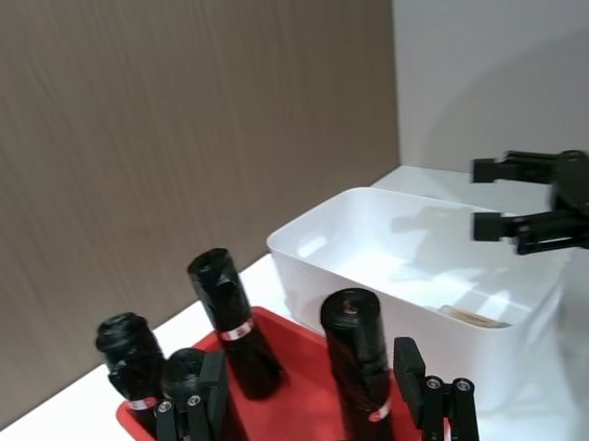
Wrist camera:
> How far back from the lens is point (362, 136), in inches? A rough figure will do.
33 in
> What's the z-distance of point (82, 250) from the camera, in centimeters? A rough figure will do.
48 cm
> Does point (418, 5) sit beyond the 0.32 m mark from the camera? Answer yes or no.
yes
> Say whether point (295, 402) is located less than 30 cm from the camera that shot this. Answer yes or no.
no
